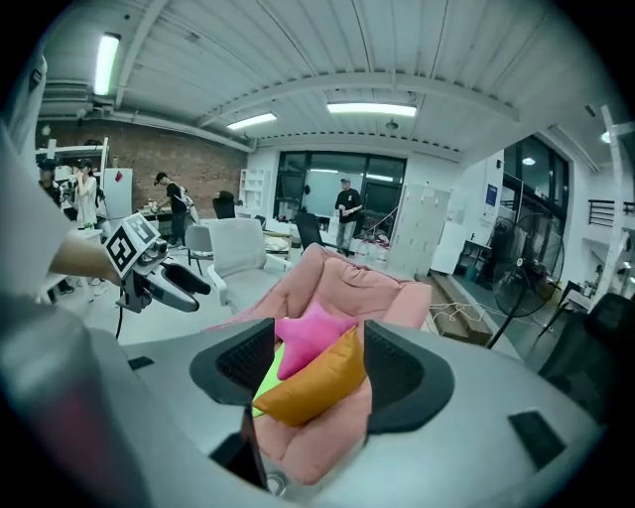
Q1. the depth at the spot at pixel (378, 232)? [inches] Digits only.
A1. 138.1

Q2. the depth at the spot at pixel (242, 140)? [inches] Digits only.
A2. 134.0

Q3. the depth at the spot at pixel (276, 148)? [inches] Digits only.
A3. 146.4

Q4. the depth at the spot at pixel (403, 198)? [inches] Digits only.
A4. 107.1

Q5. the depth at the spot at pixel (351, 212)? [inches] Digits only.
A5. 114.3

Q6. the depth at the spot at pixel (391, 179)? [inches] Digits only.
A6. 125.0

